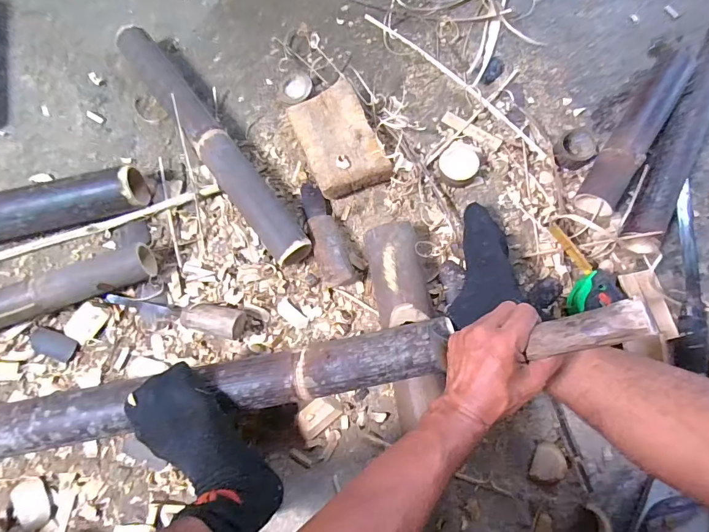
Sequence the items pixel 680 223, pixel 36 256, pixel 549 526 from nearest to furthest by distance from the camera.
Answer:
1. pixel 549 526
2. pixel 680 223
3. pixel 36 256

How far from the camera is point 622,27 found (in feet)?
2.164

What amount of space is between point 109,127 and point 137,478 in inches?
21.08

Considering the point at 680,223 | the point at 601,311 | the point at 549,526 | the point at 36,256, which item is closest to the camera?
the point at 601,311

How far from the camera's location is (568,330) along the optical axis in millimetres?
340

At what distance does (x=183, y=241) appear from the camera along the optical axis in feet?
2.137

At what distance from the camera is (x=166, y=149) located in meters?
0.690

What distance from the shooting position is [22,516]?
590 mm

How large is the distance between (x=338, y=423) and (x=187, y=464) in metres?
0.191

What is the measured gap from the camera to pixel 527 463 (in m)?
0.533

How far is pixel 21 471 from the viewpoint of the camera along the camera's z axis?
0.609 m

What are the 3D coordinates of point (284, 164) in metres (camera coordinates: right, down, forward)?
(-0.110, -0.164, 0.664)

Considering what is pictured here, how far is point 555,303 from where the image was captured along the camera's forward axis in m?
0.579

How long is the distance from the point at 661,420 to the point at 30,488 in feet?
2.576

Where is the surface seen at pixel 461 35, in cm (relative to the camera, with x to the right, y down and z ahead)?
(19.0, -40.5, 69.2)

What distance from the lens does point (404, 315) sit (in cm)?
54.4

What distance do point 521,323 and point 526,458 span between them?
0.281 m

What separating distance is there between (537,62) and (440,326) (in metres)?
0.508

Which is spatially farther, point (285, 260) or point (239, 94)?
point (239, 94)

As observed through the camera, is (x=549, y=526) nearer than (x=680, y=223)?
Yes

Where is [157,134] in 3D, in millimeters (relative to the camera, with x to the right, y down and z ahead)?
(-316, -214, 691)

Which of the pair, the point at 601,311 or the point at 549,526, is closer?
the point at 601,311

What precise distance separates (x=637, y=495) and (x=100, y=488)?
72.4 centimetres
